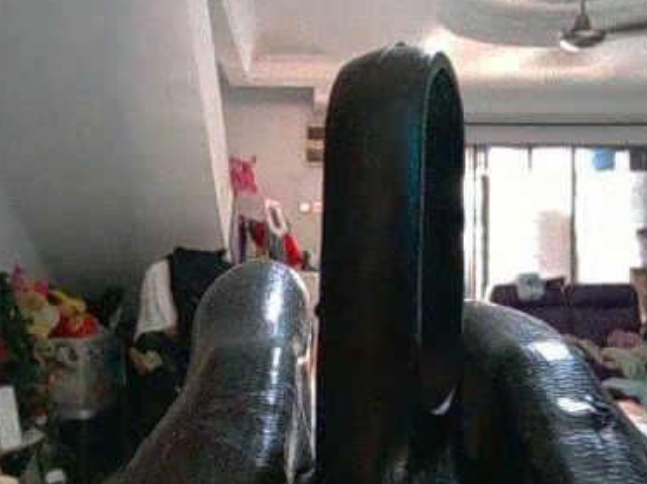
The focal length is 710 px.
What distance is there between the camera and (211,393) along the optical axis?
0.07 m

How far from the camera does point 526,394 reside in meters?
0.07

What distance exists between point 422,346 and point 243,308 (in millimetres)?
27

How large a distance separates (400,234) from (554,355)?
0.070 feet

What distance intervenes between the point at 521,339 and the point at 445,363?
0.01 meters

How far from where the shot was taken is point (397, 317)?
0.07 metres

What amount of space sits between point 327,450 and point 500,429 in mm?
17

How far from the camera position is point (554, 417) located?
0.213 ft

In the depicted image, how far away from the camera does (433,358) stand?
0.07 m

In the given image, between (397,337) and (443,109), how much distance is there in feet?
0.09

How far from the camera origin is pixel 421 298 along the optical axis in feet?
0.23

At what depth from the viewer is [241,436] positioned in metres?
0.06

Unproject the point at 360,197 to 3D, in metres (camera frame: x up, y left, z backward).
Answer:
(0.005, -0.004, -0.074)

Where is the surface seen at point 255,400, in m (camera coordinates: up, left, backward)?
(-0.016, 0.007, -0.068)

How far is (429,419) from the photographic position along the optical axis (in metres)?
0.07

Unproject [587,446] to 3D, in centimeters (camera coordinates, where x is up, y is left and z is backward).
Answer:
(-1.8, -2.3, -6.1)

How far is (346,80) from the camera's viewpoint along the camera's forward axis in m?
0.08
